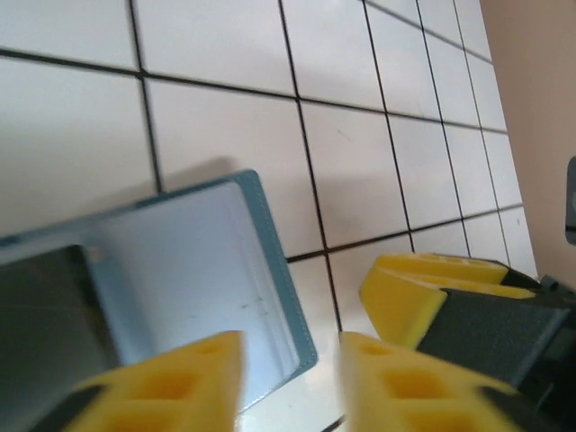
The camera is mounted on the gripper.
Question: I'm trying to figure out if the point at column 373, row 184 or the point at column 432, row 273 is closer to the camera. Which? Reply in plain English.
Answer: The point at column 432, row 273 is closer.

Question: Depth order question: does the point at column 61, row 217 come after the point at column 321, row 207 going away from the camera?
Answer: No

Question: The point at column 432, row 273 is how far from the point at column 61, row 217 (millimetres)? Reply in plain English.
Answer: Around 167mm.

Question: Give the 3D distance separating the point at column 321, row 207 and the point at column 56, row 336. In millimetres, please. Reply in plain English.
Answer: It's about 155mm.

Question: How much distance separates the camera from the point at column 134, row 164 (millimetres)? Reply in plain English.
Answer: The point at column 134, row 164 sits about 157mm away.

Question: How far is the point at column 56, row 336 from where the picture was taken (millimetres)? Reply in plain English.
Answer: About 120mm from the camera.

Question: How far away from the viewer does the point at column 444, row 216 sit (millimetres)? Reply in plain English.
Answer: The depth is 330mm.

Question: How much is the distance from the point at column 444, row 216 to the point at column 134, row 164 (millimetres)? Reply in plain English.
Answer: approx 276mm

